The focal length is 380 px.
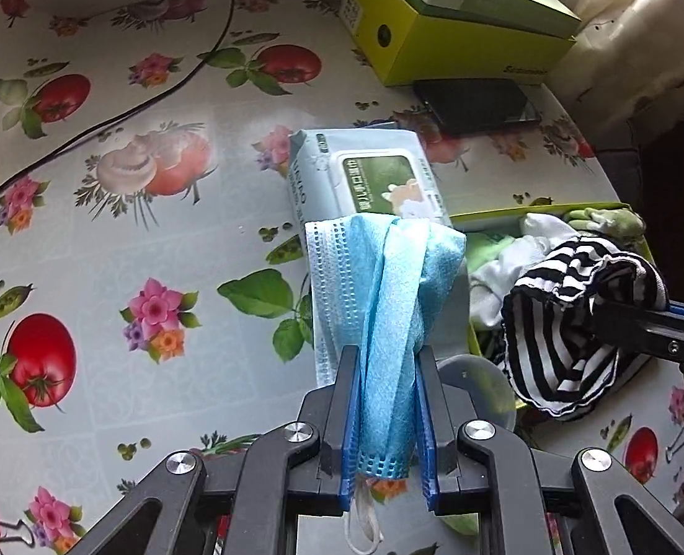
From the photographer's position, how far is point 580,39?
395 mm

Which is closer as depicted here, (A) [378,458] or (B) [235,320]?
(A) [378,458]

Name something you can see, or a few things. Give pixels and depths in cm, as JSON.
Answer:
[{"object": "blue face mask", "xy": [385, 290], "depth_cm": 11.1}]

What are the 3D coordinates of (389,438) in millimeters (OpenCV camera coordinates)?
(13, 47, 104)

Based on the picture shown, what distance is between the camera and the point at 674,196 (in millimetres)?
733

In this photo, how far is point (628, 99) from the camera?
432 millimetres

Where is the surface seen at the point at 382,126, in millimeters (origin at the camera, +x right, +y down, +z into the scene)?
(38, -146, 346)

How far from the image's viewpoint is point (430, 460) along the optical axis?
0.246 feet

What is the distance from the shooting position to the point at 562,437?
27.5 centimetres

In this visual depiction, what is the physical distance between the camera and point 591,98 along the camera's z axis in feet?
1.561

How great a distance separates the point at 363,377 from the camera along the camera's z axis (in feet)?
0.355

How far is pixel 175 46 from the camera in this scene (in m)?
0.330

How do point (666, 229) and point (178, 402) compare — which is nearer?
point (178, 402)

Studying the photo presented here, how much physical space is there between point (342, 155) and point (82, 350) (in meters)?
0.229

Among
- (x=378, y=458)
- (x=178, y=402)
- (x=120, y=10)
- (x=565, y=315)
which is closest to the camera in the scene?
(x=378, y=458)

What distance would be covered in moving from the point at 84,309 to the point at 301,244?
0.569 ft

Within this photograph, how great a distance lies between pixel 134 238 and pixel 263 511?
25.2cm

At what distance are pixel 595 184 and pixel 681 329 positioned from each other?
381mm
